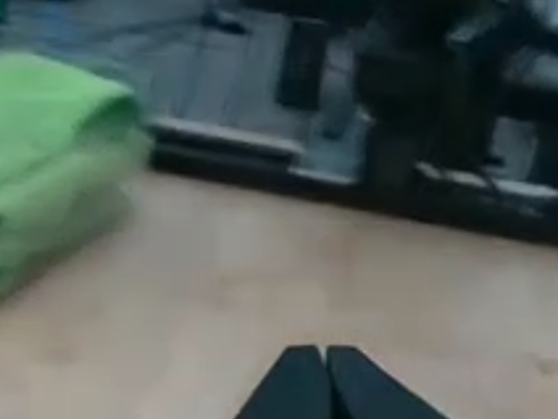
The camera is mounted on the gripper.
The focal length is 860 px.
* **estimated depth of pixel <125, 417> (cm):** 38.5
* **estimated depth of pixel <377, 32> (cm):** 68.5
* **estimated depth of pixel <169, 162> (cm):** 72.9
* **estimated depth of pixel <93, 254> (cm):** 55.0
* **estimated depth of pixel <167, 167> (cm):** 72.9
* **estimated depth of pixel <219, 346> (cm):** 46.3
